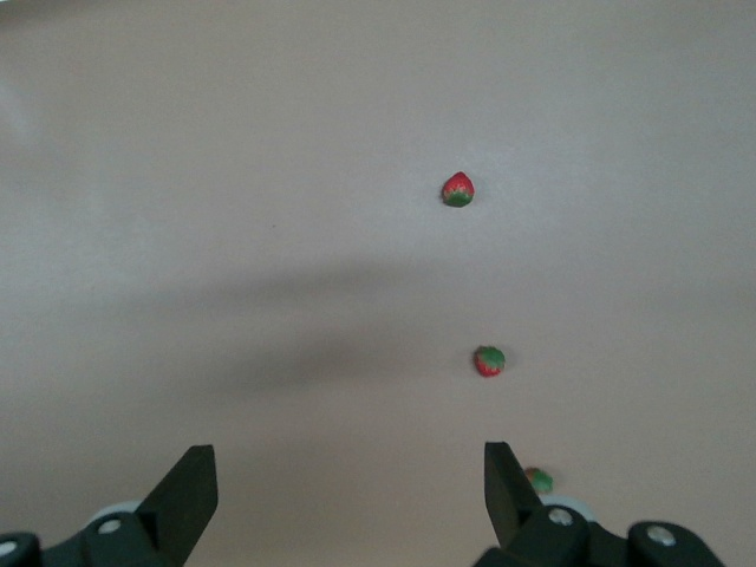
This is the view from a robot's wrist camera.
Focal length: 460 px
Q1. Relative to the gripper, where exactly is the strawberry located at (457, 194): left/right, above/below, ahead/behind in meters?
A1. right: 0.095 / up: 0.118 / forward: 0.335

